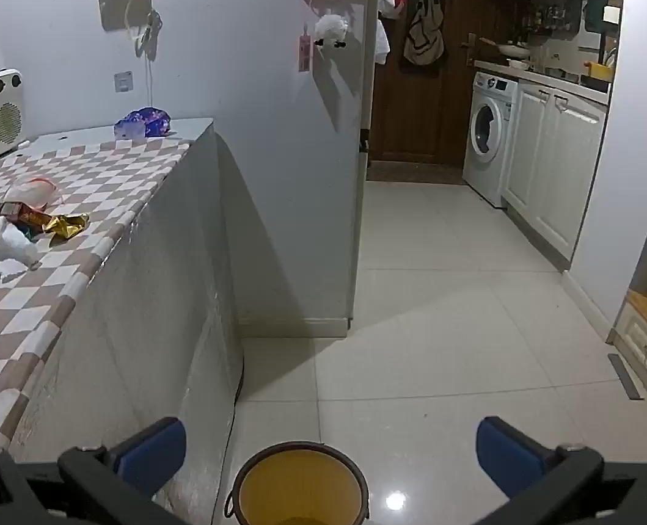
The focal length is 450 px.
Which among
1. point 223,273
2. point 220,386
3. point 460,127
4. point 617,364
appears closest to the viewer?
point 220,386

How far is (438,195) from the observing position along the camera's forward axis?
2.942 metres

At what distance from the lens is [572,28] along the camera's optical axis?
7.815ft

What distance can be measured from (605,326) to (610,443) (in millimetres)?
611

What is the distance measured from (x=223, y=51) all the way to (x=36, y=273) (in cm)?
91.2

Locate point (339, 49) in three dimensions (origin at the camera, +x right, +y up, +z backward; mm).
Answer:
(40, 583, -1149)

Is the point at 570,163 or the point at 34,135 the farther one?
the point at 570,163

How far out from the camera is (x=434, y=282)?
1.957 m

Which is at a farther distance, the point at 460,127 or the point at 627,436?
the point at 460,127

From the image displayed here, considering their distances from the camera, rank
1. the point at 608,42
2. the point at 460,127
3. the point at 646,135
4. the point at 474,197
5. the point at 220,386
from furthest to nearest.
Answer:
the point at 460,127 → the point at 474,197 → the point at 608,42 → the point at 646,135 → the point at 220,386

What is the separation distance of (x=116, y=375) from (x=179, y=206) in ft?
1.297

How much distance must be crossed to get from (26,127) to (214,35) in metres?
0.590

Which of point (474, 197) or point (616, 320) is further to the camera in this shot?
point (474, 197)

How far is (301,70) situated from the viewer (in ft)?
3.852

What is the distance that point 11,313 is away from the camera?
0.371m

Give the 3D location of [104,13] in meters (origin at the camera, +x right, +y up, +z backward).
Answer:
(-0.617, 0.721, -1.044)

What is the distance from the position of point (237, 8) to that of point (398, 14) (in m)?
2.256

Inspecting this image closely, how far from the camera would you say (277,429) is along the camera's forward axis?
3.964 feet

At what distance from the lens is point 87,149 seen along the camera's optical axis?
2.968ft

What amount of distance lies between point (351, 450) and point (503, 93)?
7.722 ft

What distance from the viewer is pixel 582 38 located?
232.3 cm

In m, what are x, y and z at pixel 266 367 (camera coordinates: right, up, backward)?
(-0.184, -0.335, -1.433)

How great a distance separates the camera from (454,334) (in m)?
1.621
